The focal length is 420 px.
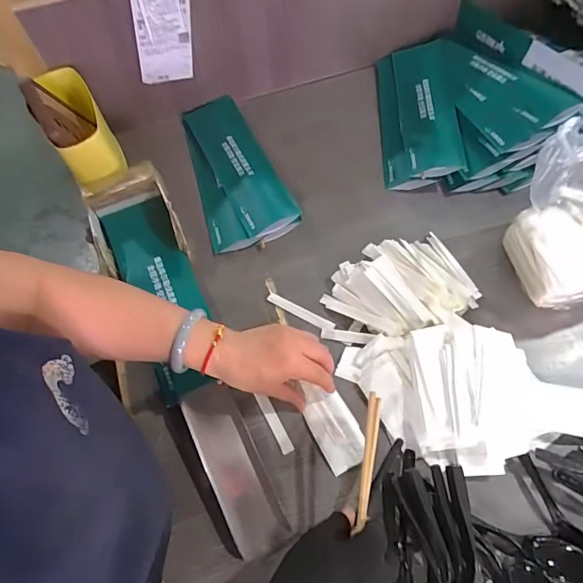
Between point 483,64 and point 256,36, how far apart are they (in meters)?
0.362

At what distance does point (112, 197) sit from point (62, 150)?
0.274ft

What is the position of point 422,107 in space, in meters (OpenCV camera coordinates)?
(0.198, -0.278, 0.627)

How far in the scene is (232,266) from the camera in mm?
550

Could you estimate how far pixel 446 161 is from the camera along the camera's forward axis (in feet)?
1.889

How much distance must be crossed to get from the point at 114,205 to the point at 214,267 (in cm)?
16.6

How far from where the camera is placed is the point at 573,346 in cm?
49.6

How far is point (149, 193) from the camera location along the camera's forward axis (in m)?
0.571

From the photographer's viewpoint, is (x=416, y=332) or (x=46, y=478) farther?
(x=416, y=332)

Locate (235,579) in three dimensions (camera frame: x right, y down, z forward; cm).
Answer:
(-5.4, 27.7, 40.1)

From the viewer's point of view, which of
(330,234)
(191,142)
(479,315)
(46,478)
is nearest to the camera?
(46,478)

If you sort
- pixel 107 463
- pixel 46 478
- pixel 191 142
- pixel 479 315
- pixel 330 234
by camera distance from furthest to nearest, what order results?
pixel 191 142, pixel 330 234, pixel 479 315, pixel 107 463, pixel 46 478

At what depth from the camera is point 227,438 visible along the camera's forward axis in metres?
0.452

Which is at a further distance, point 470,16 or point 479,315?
point 470,16

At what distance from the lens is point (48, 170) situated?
1399mm

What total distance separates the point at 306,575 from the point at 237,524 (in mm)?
122

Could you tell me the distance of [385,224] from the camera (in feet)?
1.859

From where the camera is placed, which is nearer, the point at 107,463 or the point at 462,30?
the point at 107,463

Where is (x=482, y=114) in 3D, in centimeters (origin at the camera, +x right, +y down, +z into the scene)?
(27.4, -25.4, 59.9)

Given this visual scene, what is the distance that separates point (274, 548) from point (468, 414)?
0.770 feet

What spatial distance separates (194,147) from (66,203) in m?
1.027

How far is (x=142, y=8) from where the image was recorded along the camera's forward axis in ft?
1.795

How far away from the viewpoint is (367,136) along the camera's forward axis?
2.344ft
